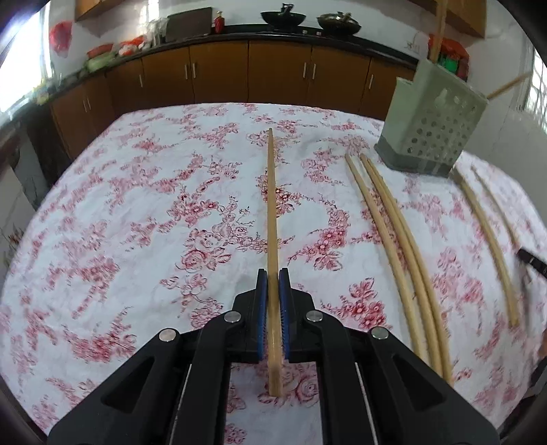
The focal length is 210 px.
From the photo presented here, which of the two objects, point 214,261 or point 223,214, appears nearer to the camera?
point 214,261

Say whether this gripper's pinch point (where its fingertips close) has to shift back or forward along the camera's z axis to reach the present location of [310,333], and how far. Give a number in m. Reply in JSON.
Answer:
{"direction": "back", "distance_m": 0.062}

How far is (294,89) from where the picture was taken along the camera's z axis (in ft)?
3.794

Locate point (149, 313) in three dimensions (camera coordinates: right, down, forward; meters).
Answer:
(-0.078, 0.058, 0.108)

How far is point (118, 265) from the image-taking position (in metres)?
0.126

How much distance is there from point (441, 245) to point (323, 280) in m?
0.131

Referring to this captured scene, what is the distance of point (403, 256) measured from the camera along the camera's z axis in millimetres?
147

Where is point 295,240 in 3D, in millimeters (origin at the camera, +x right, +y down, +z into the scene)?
(16, 13, 152)

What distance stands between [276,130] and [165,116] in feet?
0.650

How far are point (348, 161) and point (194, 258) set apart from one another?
18.9 cm

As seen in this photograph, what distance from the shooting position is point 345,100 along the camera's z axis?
1176 mm

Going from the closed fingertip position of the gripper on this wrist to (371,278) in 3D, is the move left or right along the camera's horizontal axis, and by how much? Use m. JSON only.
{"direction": "right", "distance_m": 0.070}

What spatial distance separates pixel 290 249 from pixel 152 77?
1.593m

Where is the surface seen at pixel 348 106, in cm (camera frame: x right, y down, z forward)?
(50.9, -78.4, 121.0)

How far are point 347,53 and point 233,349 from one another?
4.766 feet

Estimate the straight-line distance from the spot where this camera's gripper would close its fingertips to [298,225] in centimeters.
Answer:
4.9

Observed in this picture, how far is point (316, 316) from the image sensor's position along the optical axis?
0.073m

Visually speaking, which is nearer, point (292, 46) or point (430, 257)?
point (430, 257)

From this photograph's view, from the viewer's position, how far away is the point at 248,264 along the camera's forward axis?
5.41 inches

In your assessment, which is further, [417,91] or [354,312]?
[417,91]

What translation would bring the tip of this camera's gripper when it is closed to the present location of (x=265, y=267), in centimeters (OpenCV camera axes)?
(-0.4, -0.5, 0.6)

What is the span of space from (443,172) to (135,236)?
0.380m

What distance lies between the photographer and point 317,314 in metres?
0.075

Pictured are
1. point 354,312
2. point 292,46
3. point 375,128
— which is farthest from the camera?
point 292,46

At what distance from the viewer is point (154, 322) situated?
105 millimetres

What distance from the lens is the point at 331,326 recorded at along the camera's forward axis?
0.068 meters

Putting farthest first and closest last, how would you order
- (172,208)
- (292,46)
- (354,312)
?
(292,46) > (172,208) > (354,312)
